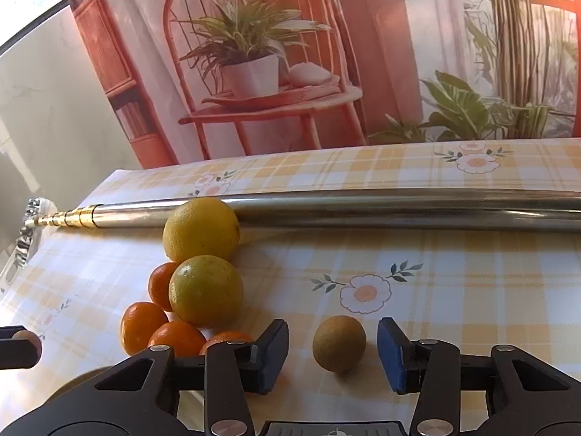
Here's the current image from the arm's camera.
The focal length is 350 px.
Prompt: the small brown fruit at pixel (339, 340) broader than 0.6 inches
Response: Yes.

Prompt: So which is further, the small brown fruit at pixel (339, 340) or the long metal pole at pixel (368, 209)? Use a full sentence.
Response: Between the small brown fruit at pixel (339, 340) and the long metal pole at pixel (368, 209), the one lying at greater depth is the long metal pole.

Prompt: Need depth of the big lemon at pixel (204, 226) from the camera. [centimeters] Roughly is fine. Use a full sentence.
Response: The big lemon at pixel (204, 226) is at a depth of 23 centimeters.

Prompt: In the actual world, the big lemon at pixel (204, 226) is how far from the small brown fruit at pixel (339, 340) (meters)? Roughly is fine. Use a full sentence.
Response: The distance separating the big lemon at pixel (204, 226) and the small brown fruit at pixel (339, 340) is roughly 0.13 meters.

